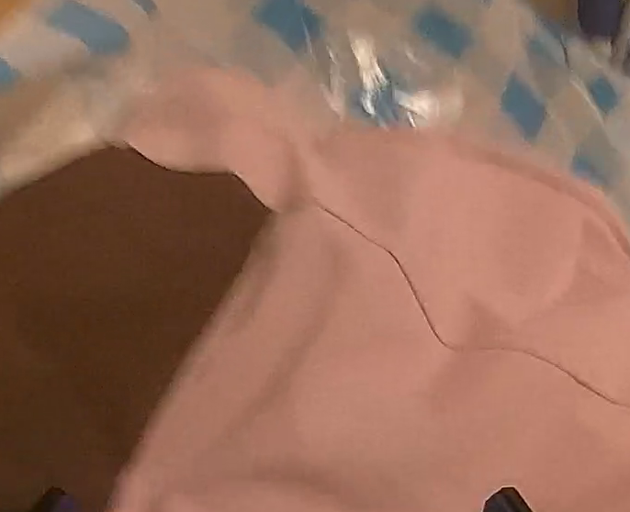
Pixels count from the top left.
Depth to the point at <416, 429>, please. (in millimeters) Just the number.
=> 152
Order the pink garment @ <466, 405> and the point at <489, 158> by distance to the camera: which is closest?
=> pink garment @ <466, 405>
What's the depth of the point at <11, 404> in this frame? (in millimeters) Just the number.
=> 117
